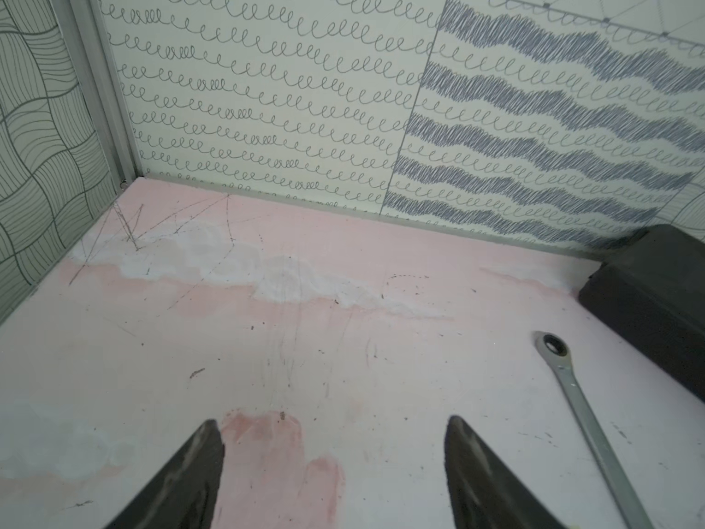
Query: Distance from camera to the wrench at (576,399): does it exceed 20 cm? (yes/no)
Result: yes
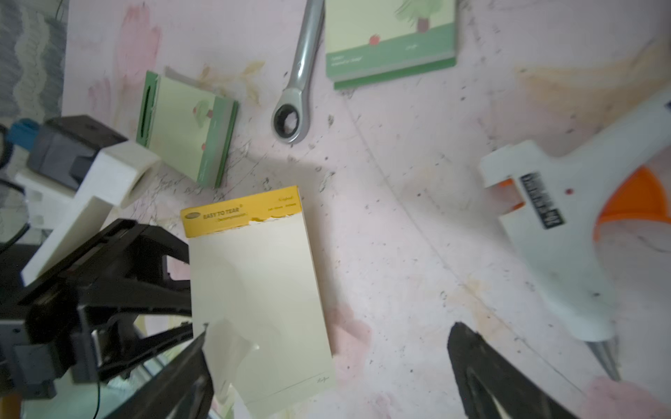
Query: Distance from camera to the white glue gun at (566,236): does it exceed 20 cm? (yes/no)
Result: no
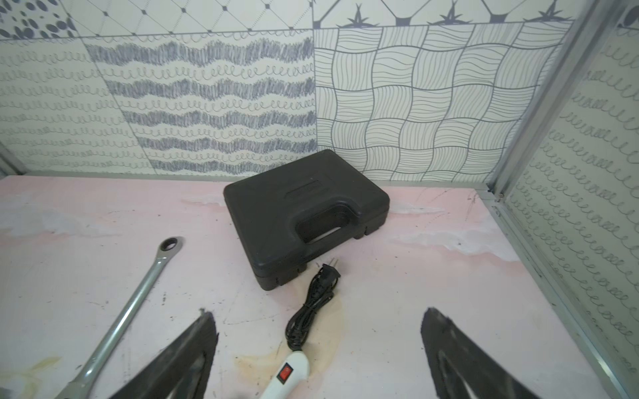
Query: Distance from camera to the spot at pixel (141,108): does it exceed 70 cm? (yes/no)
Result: no
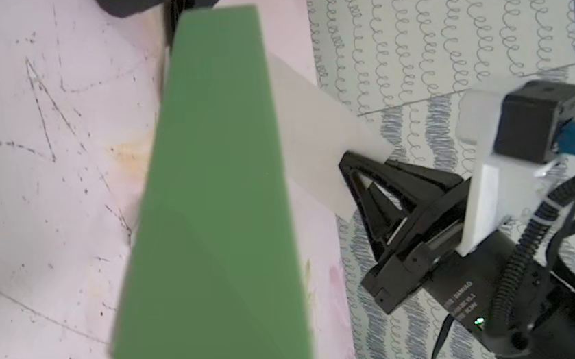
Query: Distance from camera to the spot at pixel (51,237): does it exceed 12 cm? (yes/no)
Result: yes
